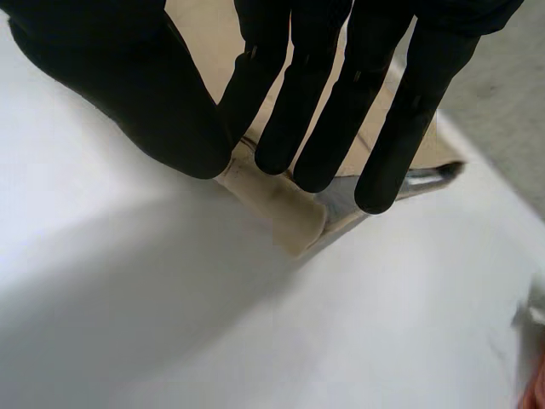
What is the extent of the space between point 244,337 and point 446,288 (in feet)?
0.63

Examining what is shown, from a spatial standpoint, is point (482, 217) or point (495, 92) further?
point (495, 92)

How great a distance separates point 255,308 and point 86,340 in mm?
81

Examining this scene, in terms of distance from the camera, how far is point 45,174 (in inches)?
6.49

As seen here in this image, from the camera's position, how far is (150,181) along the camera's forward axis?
19.2cm

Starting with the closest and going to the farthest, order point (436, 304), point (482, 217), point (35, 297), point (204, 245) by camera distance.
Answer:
point (35, 297) < point (204, 245) < point (436, 304) < point (482, 217)

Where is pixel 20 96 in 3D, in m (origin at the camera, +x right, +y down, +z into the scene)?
(-0.136, -0.057, 0.181)

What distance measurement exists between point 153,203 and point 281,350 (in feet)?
0.34

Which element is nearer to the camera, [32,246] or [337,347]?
[32,246]

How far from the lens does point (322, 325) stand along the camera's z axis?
0.644ft

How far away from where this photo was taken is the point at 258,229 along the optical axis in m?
0.21

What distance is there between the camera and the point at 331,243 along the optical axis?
23.9 cm

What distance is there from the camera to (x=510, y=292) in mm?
328

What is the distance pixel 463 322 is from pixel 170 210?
242 mm

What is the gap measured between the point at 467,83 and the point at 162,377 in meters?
0.63

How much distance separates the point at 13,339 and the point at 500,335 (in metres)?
0.34

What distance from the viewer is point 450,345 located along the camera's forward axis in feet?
0.80

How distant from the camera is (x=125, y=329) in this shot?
0.483 ft

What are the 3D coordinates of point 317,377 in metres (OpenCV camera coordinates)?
(0.025, 0.093, 0.176)

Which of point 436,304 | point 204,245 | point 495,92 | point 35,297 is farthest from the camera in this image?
point 495,92

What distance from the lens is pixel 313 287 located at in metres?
0.21

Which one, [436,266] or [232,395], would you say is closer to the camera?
[232,395]

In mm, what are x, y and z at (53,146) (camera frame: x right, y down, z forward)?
(-113, -29, 174)
